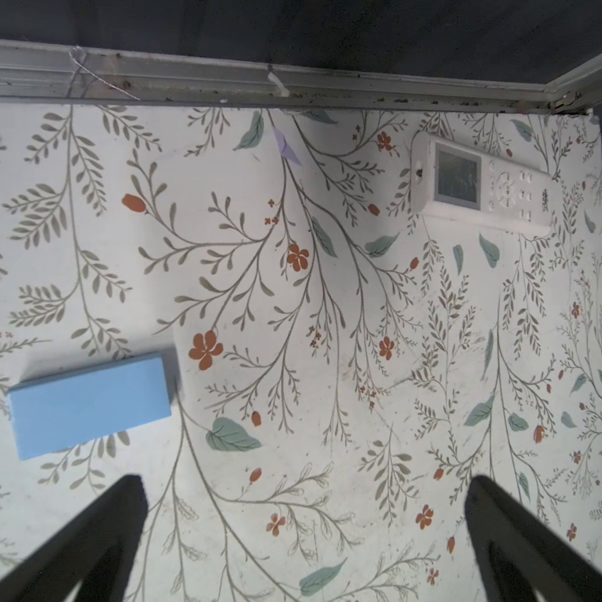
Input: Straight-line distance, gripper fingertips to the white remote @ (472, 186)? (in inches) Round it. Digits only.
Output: 10
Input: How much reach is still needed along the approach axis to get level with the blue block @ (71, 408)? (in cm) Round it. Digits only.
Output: 5
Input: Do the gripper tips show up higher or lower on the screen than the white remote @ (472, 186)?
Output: lower
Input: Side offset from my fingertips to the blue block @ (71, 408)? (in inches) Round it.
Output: 4 to the left
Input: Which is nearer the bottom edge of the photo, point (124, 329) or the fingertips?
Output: the fingertips
